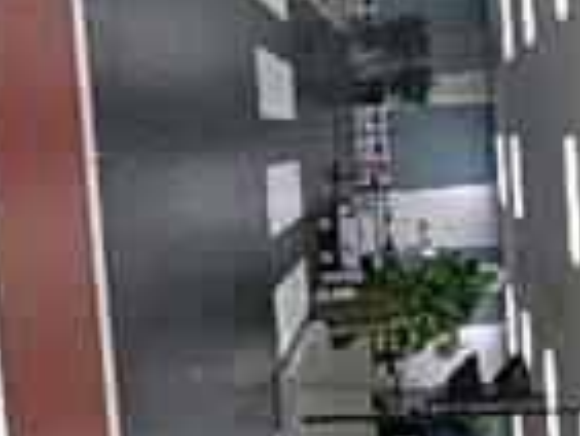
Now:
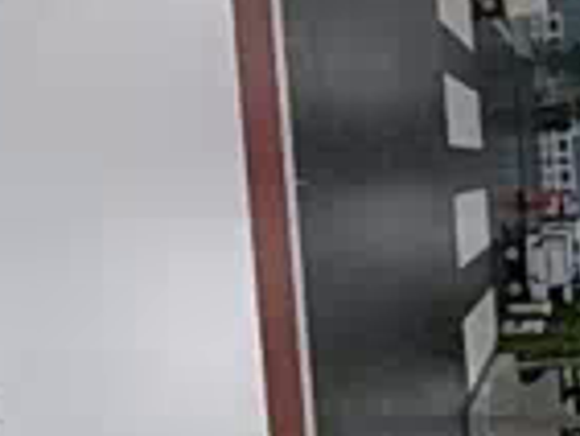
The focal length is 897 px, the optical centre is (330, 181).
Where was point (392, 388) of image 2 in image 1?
[200, 357]
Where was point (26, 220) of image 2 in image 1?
out of view
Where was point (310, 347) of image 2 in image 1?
[111, 318]
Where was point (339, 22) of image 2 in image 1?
out of view
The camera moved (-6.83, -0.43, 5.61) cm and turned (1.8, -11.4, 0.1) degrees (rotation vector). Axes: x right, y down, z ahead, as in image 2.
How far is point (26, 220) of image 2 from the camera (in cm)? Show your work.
Same point in image 1: out of view, so can't triangulate
Depth ≈ 40.1 cm
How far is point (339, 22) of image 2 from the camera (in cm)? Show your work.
Same point in image 1: out of view, so can't triangulate
Depth ≈ 402.0 cm
